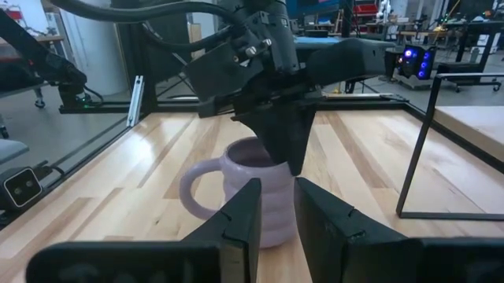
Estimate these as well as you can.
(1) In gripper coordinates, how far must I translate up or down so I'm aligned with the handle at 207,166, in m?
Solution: down: 0.056m
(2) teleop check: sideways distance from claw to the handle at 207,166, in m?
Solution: left: 0.056m
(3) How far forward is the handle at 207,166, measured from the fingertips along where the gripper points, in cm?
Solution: 13.5cm
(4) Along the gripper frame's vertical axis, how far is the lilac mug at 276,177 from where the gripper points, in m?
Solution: down: 0.059m
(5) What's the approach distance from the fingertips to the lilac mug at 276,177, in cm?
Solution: 11.8cm
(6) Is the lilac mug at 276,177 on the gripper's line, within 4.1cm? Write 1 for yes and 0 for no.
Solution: 0
